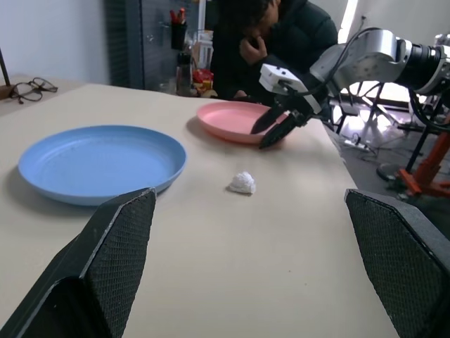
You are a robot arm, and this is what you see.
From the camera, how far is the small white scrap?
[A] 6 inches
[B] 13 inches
[B] 13 inches
